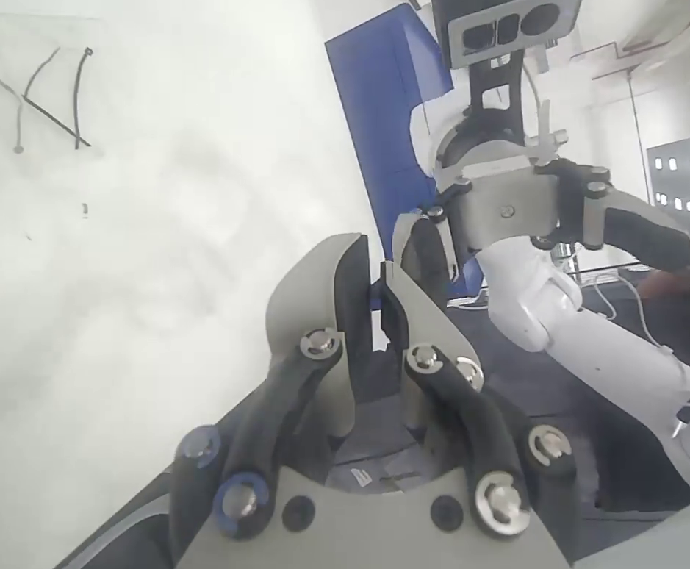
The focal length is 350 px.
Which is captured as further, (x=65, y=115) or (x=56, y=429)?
(x=65, y=115)

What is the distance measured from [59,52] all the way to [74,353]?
232 millimetres

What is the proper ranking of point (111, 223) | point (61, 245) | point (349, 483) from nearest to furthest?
point (61, 245)
point (111, 223)
point (349, 483)

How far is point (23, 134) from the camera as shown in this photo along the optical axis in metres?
0.245

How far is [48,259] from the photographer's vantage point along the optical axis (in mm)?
251

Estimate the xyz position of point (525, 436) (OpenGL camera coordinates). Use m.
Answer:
(0.039, -0.033, -0.072)

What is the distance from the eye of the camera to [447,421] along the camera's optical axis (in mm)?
77

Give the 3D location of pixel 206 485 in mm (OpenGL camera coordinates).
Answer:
(-27, -39, -70)

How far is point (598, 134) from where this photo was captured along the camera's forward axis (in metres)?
5.567

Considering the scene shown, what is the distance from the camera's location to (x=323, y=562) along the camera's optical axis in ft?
0.180

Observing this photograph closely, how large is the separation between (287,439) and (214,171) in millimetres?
375

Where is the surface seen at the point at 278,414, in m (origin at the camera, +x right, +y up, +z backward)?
(-0.014, -0.028, -0.077)

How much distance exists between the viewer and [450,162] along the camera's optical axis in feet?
0.843

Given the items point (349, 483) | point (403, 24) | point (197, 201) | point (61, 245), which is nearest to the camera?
point (61, 245)

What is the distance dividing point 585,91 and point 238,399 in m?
7.535

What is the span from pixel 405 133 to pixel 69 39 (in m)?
0.587

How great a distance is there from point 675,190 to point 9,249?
7701 mm

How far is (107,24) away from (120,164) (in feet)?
0.432

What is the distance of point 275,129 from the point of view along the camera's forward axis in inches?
19.56

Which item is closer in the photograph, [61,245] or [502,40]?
[502,40]

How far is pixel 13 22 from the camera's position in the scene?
242mm

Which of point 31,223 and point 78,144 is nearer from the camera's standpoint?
point 31,223

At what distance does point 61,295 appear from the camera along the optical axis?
0.835 ft
